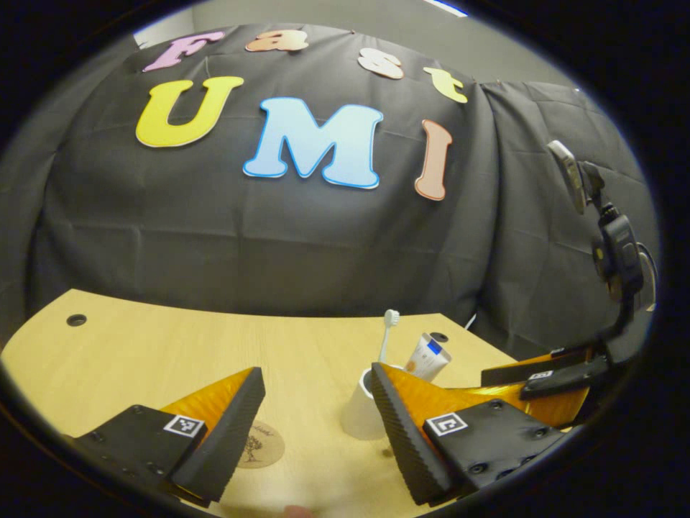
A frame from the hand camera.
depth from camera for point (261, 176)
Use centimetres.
58.3 centimetres.
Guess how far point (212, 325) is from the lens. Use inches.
18.1 inches.
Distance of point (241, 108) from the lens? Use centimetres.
51.3 centimetres.
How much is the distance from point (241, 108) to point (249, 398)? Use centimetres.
79.3 centimetres.
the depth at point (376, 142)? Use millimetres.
656 millimetres.
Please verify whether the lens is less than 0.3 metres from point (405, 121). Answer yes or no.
No.
